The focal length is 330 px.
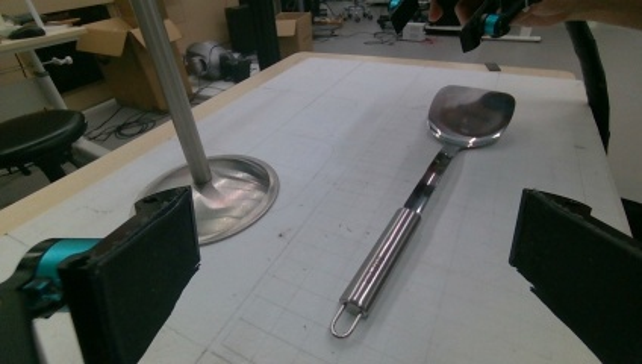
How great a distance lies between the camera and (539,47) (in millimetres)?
2584

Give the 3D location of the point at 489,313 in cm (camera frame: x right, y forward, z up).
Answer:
(11.2, 21.7, -8.7)

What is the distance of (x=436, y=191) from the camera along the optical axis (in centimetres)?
32.3

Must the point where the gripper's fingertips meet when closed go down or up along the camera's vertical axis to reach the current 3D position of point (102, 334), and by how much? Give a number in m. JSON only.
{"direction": "down", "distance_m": 0.018}

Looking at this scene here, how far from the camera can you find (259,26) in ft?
5.120

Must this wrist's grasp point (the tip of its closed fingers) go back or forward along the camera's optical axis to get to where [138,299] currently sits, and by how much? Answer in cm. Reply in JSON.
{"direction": "back", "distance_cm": 5.2}

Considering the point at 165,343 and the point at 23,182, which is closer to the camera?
the point at 165,343

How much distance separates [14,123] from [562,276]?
1455 millimetres

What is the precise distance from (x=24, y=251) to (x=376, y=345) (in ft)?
1.037

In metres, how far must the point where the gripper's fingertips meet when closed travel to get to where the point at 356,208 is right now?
0.200

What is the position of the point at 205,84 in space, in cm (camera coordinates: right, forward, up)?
(-86.9, 245.4, 73.2)

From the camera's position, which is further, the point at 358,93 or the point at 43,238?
the point at 358,93

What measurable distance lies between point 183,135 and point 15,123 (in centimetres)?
116.2

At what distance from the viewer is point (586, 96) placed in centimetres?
45.4

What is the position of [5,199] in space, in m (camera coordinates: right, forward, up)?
(-1.322, 1.367, -0.072)

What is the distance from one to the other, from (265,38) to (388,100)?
4.202 feet

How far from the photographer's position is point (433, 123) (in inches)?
16.05

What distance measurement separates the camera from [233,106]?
0.531 meters

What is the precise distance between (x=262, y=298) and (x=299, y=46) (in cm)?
257.7

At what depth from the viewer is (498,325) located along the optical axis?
0.210 meters

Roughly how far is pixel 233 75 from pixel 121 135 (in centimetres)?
95.6

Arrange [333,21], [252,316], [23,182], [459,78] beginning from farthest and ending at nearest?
1. [333,21]
2. [23,182]
3. [459,78]
4. [252,316]

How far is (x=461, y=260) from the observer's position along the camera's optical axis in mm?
255

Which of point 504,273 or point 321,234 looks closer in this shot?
point 504,273

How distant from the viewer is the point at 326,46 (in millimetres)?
3118

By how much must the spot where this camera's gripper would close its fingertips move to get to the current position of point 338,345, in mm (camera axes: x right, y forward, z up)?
(1, 94, -96)

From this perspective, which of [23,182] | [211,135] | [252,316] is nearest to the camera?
[252,316]
